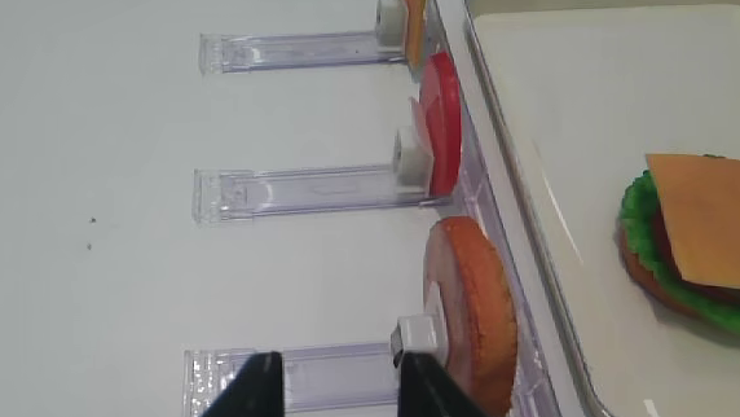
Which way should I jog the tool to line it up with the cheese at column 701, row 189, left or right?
right

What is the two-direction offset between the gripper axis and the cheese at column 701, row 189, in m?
0.197 to the right, 0.034 down

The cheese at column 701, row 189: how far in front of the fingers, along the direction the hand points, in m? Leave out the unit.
0.223

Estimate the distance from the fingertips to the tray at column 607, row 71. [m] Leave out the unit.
0.426

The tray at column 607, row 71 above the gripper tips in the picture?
yes

